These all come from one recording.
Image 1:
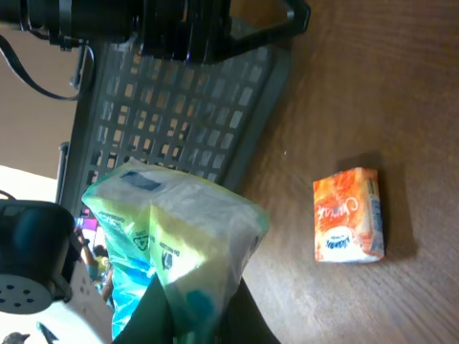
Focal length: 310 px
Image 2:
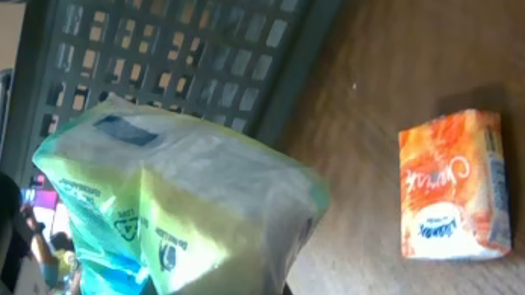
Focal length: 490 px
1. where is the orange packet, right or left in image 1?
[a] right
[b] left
a
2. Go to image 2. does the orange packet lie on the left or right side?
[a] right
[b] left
a
